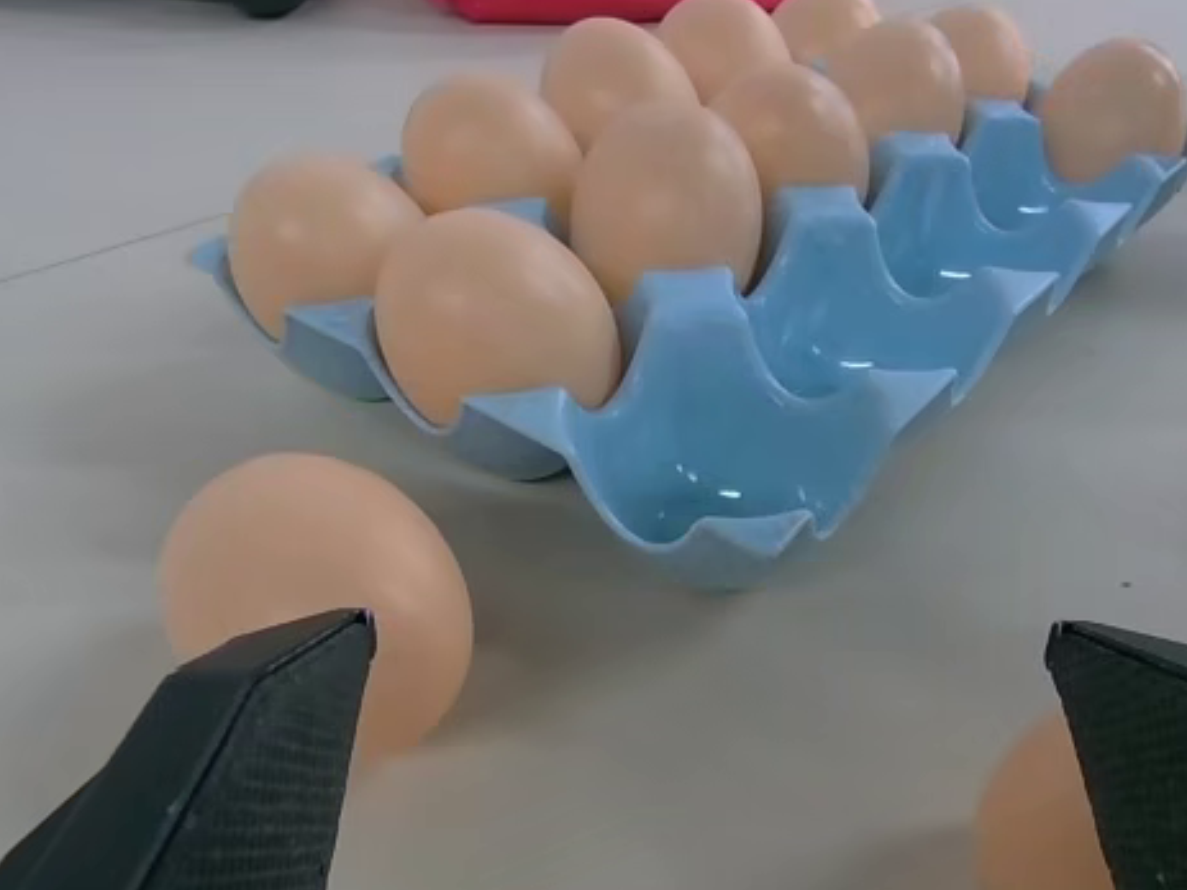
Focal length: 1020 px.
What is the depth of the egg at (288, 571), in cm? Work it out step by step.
Physical size ≈ 4.2 cm
Opposite edges: (183, 511), (466, 673)
Apparent size = √((466 − 183)² + (673 − 511)²) = 326 px
Depth = focal length × physical size ÷ apparent size = 1020 × 4.2 ÷ 326 = 13.1 cm
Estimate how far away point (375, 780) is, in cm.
14.2
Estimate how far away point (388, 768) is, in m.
0.14
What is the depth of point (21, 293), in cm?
25.1
